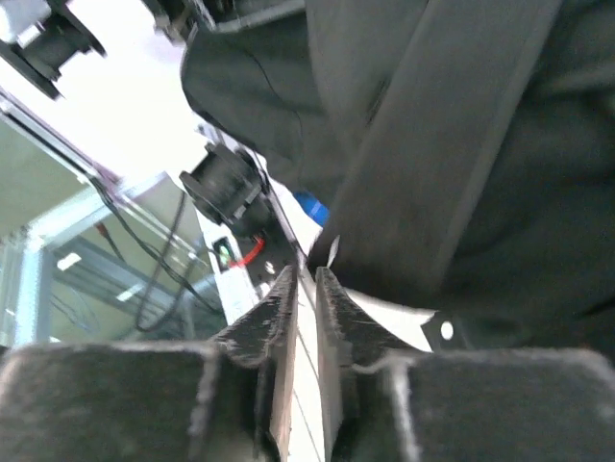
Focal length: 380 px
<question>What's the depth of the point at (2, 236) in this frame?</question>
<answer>79.2 cm.</answer>
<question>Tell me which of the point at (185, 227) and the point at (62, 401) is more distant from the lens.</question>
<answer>The point at (185, 227) is farther.</answer>
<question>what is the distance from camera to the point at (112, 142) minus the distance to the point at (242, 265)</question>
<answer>The point at (112, 142) is farther by 17.3 cm.</answer>
